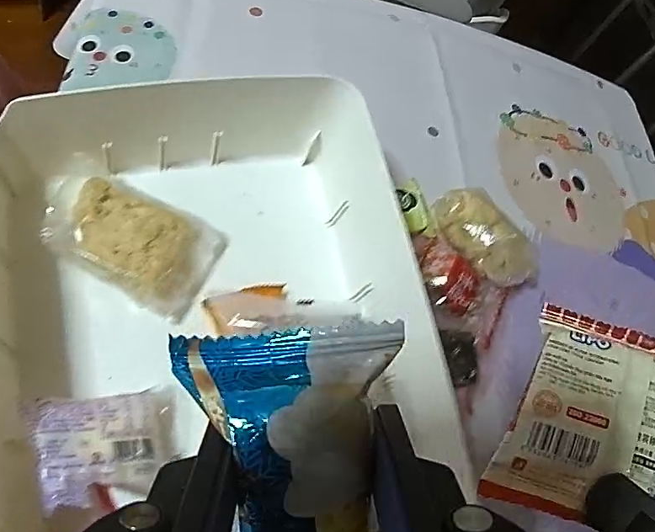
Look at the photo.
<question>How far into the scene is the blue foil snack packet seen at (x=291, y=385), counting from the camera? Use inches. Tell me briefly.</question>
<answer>4.1 inches.</answer>
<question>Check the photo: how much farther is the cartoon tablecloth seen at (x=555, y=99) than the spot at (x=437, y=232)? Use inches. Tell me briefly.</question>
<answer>By about 5.8 inches.</answer>
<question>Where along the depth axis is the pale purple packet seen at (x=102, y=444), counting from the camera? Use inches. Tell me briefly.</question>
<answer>It's about 9.6 inches away.</answer>
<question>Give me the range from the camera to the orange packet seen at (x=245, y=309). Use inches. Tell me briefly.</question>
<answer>The orange packet seen at (x=245, y=309) sits about 11.0 inches away.</answer>
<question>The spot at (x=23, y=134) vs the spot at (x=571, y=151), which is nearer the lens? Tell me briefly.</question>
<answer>The spot at (x=23, y=134) is nearer.</answer>
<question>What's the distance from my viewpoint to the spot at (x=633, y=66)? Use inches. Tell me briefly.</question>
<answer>Roughly 27.6 inches from the viewpoint.</answer>
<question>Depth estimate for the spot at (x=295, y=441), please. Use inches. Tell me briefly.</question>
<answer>Roughly 3.9 inches.</answer>
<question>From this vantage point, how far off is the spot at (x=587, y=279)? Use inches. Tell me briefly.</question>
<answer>The depth is 17.4 inches.</answer>
